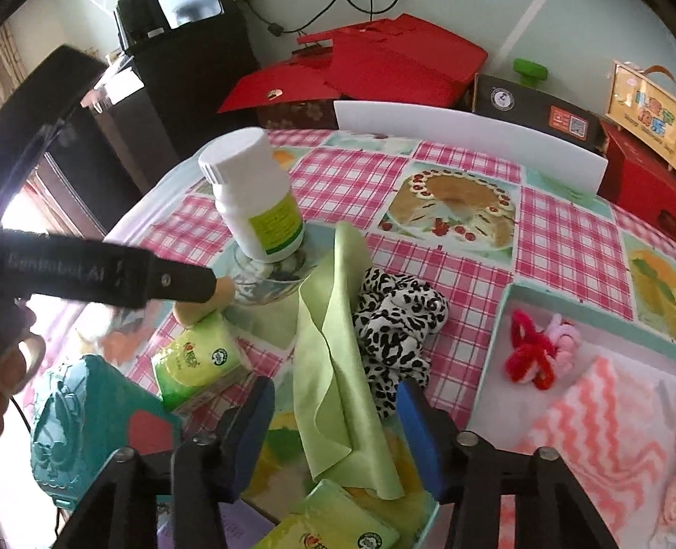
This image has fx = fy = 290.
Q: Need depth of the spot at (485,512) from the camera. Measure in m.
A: 0.04
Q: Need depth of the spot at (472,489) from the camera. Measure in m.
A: 0.05
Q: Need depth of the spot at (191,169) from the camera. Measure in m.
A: 0.39
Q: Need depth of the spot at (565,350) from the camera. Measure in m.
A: 0.12
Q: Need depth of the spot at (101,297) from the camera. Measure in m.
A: 0.07
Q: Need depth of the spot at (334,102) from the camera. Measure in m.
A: 0.40
